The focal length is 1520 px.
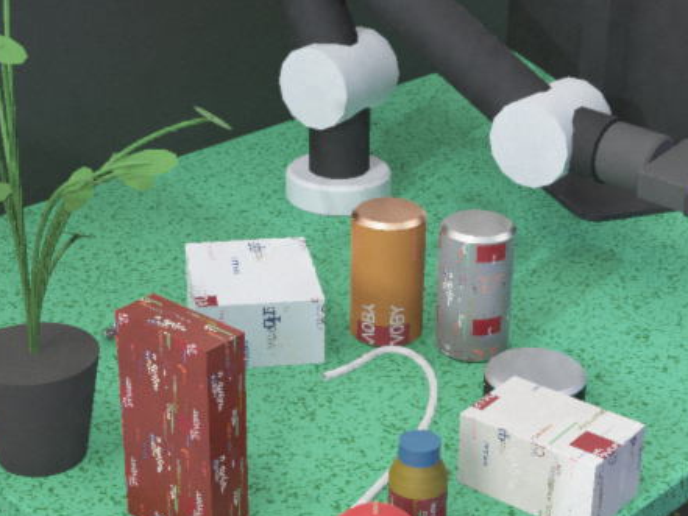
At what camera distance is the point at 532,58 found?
185.4 centimetres

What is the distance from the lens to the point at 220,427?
3.381 feet

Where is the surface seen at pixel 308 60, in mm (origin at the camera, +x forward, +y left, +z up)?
(1564, 37, 203)

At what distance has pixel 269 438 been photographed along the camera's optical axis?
1.216m

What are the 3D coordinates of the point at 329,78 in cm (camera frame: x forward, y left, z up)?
(155.6, 1.4, 18.3)

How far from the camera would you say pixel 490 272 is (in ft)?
4.234

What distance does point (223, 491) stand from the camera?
41.48 inches

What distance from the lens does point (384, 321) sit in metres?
1.339

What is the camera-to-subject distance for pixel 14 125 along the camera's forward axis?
108.0cm

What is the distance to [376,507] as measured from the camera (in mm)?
1008

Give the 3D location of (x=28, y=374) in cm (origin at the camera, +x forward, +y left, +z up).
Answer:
(112.5, 23.2, -8.6)

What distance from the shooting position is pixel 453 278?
130.1 centimetres
